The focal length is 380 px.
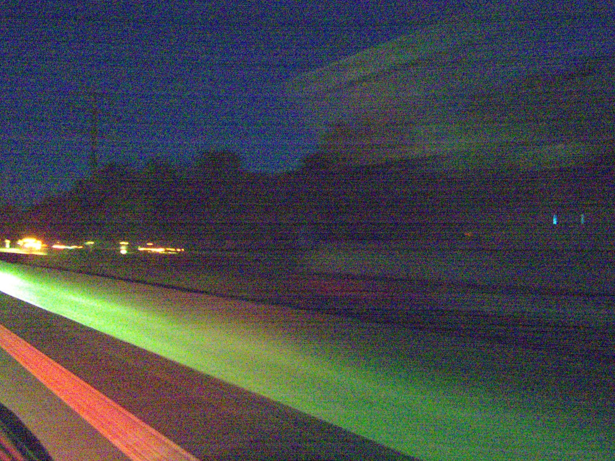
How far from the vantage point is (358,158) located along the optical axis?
130 ft

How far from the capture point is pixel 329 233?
30.2 meters

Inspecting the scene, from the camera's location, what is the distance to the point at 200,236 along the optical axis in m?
44.8

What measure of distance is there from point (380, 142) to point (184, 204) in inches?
1998

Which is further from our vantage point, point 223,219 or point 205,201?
point 205,201

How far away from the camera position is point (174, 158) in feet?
203

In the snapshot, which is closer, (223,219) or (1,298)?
(1,298)

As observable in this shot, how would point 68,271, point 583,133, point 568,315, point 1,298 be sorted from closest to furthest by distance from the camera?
1. point 568,315
2. point 68,271
3. point 1,298
4. point 583,133

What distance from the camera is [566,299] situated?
103 inches

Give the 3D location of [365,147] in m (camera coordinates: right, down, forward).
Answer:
(0.77, -1.06, 5.03)

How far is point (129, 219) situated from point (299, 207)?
29.5 meters

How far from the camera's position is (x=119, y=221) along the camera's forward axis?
5357 centimetres

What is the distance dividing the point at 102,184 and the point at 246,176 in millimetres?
35751

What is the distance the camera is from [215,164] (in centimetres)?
5220

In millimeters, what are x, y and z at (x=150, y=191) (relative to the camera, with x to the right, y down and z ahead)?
(-23195, -5550, 57093)

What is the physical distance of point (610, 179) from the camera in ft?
70.1

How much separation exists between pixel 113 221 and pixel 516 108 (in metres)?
61.1

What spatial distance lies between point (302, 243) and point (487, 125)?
2785 centimetres

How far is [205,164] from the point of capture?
5131 cm

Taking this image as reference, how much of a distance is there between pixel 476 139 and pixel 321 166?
38727mm

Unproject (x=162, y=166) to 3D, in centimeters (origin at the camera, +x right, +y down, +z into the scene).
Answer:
(-2296, -982, 6106)

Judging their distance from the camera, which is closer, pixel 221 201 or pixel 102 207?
pixel 221 201

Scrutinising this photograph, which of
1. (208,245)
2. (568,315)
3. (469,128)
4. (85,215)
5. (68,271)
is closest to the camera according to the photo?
(568,315)
